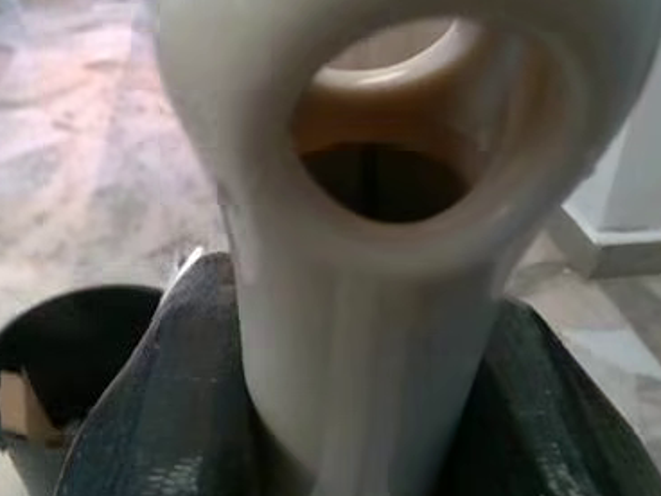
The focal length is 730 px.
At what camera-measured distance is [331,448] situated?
6.5 cm

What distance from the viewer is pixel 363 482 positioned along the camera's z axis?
68mm

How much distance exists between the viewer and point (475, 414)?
0.073 metres

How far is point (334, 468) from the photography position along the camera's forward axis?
0.218 ft

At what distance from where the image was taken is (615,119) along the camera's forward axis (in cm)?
6.9

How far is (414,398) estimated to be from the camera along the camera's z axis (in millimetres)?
61

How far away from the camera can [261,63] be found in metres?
0.054

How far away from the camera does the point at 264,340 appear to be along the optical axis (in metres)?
0.061
